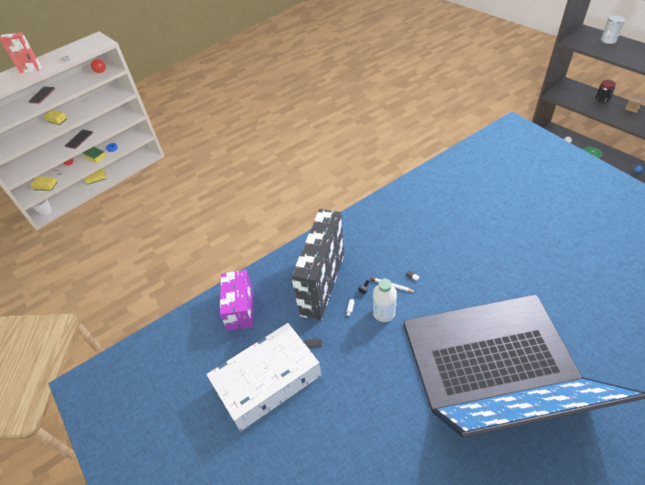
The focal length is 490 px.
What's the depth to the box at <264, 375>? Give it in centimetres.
107.7 centimeters
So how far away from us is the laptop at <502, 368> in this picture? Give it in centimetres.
109.7 centimeters
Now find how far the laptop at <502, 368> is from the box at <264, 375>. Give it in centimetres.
54.0 centimeters
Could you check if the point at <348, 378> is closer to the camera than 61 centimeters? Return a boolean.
false
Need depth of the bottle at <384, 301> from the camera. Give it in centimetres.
115.1 centimeters
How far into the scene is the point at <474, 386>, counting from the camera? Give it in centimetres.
107.3 centimeters
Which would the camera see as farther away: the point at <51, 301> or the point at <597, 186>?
the point at <51, 301>
